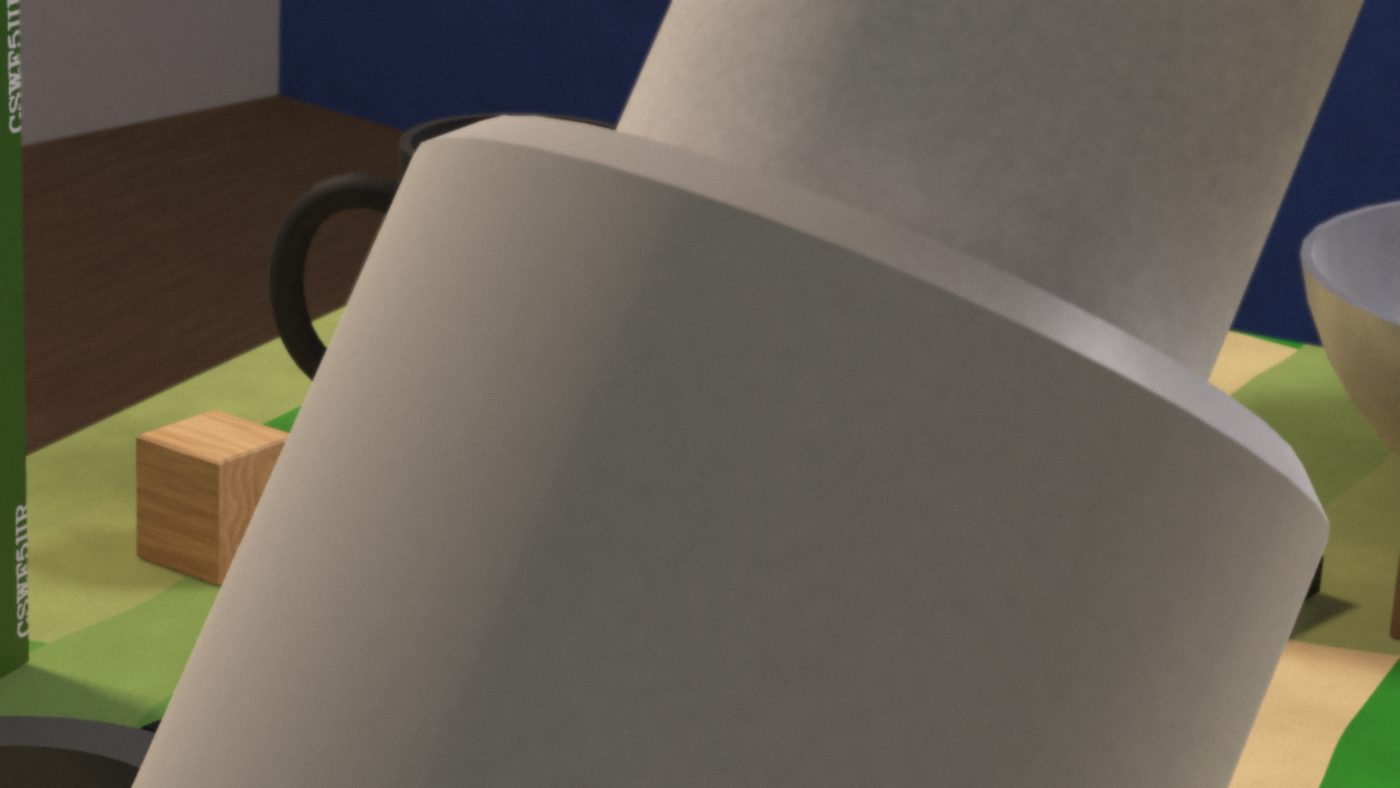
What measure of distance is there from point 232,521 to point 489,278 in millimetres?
694

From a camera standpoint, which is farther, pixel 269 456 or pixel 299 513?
pixel 269 456

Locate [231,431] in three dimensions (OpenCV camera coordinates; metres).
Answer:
(-0.123, 0.010, 0.906)

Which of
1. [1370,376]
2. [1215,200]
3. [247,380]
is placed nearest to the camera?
[1215,200]

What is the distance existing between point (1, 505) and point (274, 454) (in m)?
0.098

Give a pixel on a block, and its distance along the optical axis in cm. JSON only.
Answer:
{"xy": [201, 490], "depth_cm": 89.1}

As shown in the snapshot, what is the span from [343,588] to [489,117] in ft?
2.571

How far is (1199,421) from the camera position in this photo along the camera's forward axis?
0.678ft

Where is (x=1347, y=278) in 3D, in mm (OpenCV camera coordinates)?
(194, -35, 1038)

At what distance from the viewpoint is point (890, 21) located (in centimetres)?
21.5

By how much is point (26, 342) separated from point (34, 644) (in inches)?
121.77

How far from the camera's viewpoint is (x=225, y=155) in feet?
15.357

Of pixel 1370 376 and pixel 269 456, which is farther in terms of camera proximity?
pixel 1370 376

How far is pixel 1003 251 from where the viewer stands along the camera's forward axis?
21.3 centimetres

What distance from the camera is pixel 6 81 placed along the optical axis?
2.597 ft

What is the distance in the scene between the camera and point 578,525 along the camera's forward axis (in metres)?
0.201

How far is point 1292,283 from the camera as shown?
3.929 meters

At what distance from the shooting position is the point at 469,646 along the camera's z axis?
0.659 ft
